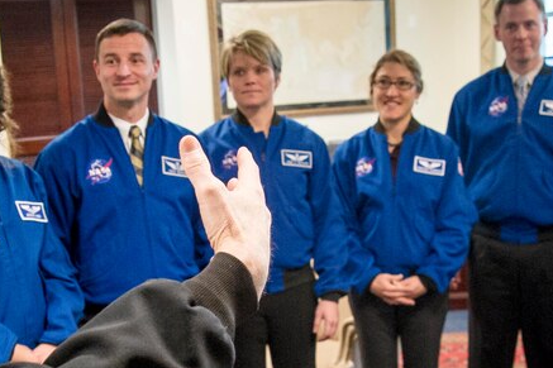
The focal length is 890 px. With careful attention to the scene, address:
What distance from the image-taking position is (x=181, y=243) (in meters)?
2.77

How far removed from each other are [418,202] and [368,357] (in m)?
0.60

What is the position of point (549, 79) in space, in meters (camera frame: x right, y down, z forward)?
(1.02, -0.38, 3.46)

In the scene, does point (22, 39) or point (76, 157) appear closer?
point (76, 157)

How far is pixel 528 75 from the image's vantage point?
3.50m

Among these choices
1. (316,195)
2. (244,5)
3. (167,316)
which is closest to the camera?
(167,316)

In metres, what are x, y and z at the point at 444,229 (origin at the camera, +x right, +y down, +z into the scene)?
(0.62, 0.17, 3.33)

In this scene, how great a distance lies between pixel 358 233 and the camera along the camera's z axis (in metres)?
3.37

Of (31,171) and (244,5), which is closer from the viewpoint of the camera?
(31,171)

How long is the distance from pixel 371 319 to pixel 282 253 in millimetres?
496

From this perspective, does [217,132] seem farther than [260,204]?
Yes

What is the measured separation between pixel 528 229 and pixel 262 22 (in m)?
6.64

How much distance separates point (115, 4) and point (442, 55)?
13.2 ft

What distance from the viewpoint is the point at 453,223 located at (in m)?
3.33

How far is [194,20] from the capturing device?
369 inches

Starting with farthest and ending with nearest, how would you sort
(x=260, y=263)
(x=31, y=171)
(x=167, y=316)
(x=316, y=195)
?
(x=316, y=195), (x=31, y=171), (x=260, y=263), (x=167, y=316)

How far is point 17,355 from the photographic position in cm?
234

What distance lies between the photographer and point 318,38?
992 centimetres

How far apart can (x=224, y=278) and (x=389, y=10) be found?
9.69 metres

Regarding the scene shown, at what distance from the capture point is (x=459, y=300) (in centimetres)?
595

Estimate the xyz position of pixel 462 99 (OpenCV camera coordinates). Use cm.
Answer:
(74, -33, 366)

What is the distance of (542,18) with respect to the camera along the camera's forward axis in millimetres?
3518

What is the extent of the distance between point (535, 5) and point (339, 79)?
6546 millimetres
